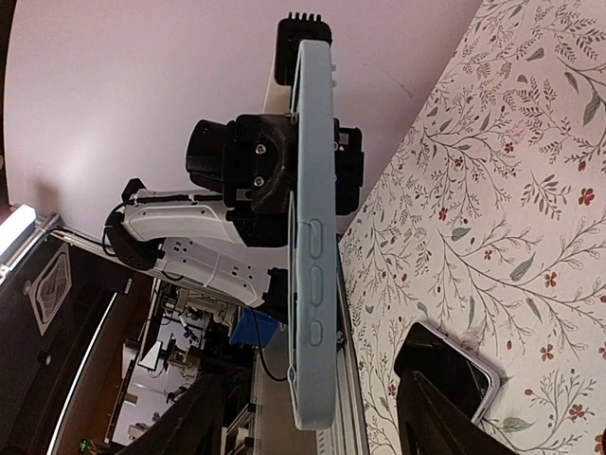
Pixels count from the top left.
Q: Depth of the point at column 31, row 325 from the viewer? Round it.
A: 109 inches or so.
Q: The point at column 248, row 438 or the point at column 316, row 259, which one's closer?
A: The point at column 316, row 259 is nearer the lens.
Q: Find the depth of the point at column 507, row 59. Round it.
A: 14 inches.
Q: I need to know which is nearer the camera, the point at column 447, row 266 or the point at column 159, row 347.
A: The point at column 447, row 266, by the look of it.
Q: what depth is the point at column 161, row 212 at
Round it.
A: Depth: 15 inches.
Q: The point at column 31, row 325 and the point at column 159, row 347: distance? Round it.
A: Best guess: 66 inches.
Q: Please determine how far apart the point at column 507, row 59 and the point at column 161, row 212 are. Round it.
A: Around 20 inches, point to point.
